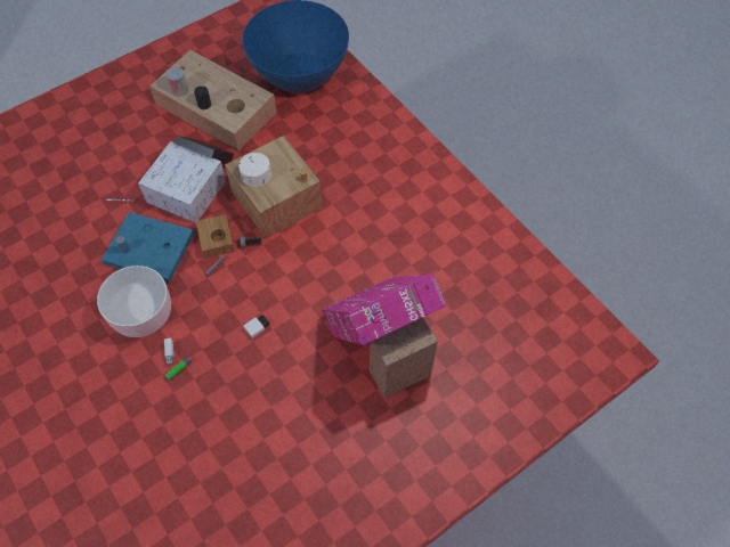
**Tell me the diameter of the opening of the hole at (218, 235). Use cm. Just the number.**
2.5

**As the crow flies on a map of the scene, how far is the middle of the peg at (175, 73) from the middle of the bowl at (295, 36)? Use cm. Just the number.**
23.0

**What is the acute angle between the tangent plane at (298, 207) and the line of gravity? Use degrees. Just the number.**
0

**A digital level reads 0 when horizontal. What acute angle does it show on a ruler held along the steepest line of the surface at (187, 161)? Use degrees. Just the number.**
0

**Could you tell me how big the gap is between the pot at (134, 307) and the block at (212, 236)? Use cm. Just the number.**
8.1

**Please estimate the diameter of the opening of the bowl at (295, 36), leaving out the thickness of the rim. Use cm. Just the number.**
19.5

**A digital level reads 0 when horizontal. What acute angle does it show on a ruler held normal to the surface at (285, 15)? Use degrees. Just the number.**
20

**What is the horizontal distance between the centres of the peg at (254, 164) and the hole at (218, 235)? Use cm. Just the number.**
10.7

